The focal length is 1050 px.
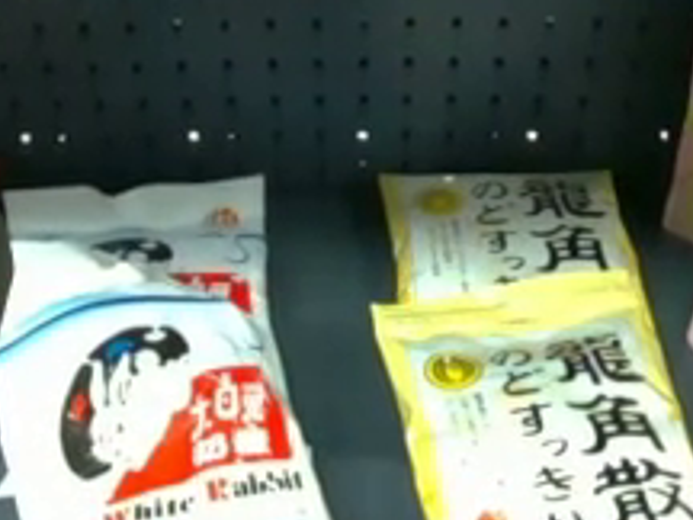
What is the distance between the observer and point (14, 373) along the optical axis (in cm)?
36.4

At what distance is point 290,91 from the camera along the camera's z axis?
472 millimetres

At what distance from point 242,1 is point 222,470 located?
0.659 ft

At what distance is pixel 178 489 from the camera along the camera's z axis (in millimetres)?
344

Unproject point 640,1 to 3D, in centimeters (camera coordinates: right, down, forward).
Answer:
(12.1, -10.8, 44.7)

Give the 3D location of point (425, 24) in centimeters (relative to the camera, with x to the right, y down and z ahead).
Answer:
(3.2, -9.9, 45.1)

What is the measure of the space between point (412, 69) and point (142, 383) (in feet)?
0.627

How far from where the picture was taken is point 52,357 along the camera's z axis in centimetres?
36.4

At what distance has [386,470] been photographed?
1.290ft

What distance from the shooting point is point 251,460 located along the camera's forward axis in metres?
0.350

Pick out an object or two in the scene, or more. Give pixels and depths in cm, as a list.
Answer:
- packets (171, 425): 35.6 cm

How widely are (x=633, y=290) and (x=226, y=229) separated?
0.175 meters

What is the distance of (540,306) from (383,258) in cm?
7.5

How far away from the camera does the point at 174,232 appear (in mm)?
456

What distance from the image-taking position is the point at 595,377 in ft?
1.323
